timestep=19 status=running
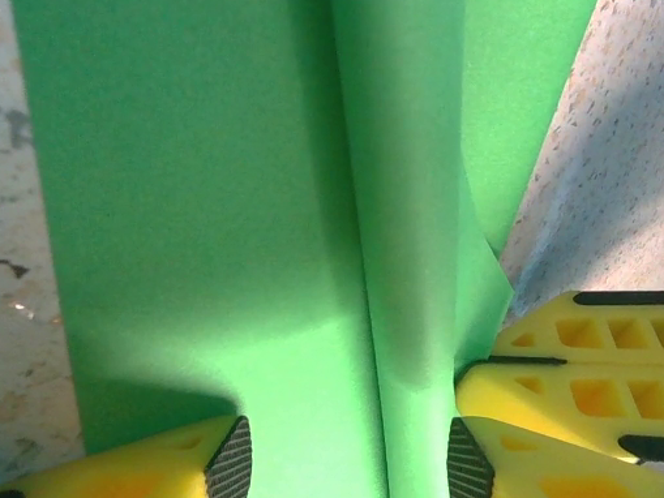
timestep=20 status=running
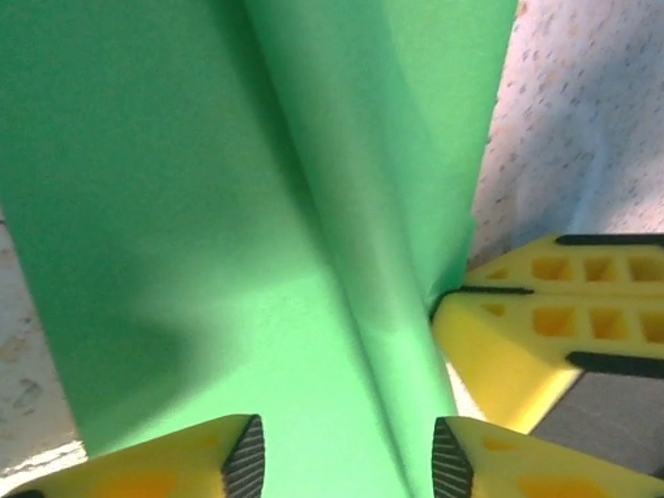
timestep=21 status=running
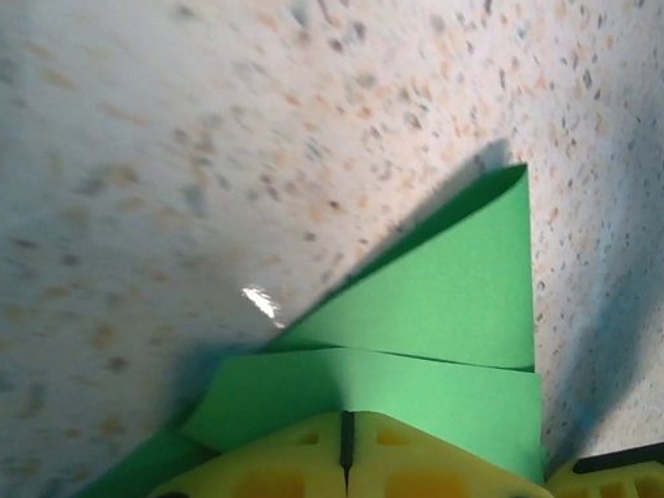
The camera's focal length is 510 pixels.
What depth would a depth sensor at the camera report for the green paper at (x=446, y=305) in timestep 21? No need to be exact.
I'd estimate 10cm.
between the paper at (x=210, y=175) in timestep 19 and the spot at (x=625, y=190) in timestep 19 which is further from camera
Looks like the spot at (x=625, y=190) in timestep 19.
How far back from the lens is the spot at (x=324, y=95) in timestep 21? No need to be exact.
Roughly 7cm.
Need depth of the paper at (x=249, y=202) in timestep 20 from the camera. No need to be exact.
Its depth is about 9cm.
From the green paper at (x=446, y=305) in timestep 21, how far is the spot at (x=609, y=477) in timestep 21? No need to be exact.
I'd say 11cm.
